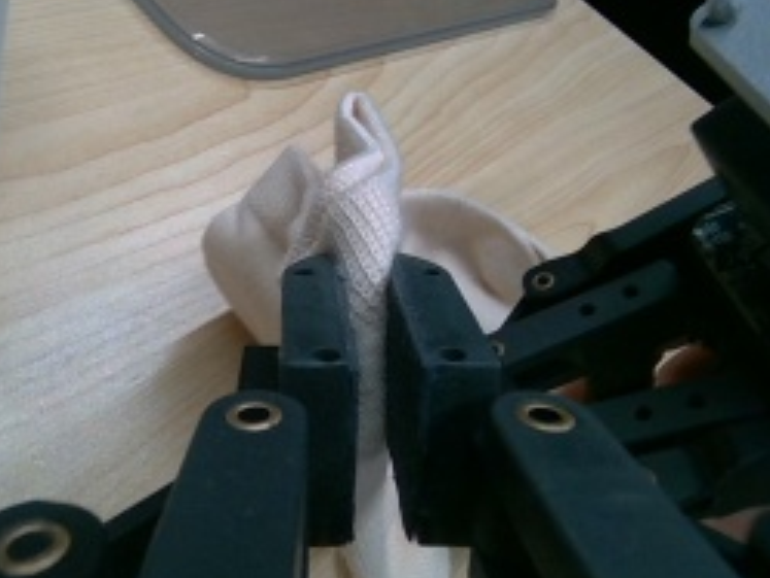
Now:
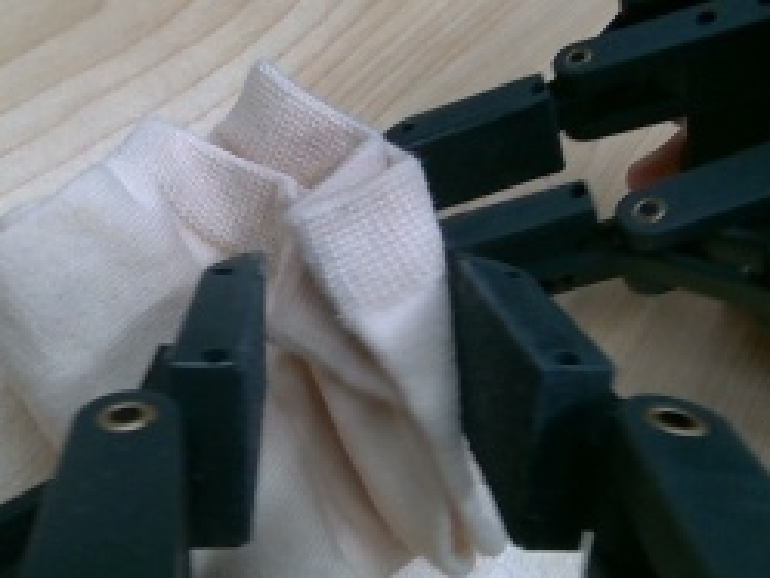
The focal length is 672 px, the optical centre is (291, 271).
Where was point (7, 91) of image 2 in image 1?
[190, 143]
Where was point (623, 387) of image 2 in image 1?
hidden
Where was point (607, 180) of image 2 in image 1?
hidden
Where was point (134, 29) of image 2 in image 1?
[270, 113]
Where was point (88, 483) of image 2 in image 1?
on the gripper
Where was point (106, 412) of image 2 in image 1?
on the gripper
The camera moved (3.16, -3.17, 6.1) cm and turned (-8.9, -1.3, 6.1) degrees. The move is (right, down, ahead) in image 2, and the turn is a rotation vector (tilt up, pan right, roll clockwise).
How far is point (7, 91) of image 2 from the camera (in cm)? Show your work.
Match in image 1: (190, 143)
Lens distortion: small
Corrected for the turn = (190, 143) rotated by (8.9, 1.3, -6.1) degrees = (182, 43)
Shift in x = 182 - 7 = 175 px
Pixels from centre = 182 - 291 = -109 px
Depth = (focal length * move right - pixels from centre * move ahead) / shift = (672 * 3.16 - (-109) * 6.1) / 175 = (2123.52 - (-664.9)) / 175 = 2788.42 / 175 = 15.9 cm
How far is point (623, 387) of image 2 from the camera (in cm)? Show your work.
Match in image 1: hidden, so can't triangulate
Depth ≈ 16.9 cm
